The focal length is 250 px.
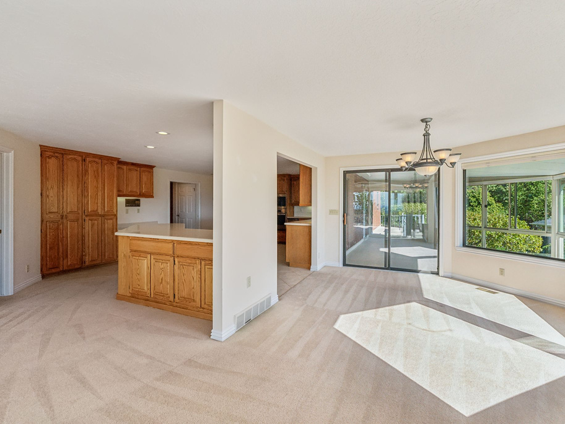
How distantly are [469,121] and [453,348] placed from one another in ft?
8.59

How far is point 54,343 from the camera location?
2454mm

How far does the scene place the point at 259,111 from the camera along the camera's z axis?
2809 mm

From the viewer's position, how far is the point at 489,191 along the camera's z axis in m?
4.16

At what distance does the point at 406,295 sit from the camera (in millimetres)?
3603

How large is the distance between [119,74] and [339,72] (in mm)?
1730

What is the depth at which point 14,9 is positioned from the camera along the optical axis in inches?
54.0

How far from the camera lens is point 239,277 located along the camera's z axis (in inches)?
108

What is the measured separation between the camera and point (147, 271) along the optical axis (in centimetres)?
338

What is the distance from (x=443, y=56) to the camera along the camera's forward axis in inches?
67.2

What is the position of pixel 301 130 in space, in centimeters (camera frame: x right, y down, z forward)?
(27, -115, 351)

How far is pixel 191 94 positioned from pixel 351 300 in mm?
3173

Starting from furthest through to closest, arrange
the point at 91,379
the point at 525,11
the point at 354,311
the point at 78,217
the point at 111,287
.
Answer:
the point at 78,217
the point at 111,287
the point at 354,311
the point at 91,379
the point at 525,11

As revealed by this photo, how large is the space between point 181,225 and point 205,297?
5.97 ft

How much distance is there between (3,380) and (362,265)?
5.03m

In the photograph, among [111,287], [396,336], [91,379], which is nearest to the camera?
[91,379]

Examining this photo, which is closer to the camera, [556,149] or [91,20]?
[91,20]

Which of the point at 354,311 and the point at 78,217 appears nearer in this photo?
the point at 354,311

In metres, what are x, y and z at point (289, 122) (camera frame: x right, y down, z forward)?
(0.09, -1.13, 3.17)

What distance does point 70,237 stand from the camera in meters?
4.89

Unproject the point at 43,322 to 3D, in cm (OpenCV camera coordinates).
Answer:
(-265, 123, 288)

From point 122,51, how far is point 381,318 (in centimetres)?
344

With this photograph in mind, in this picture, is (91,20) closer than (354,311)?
Yes
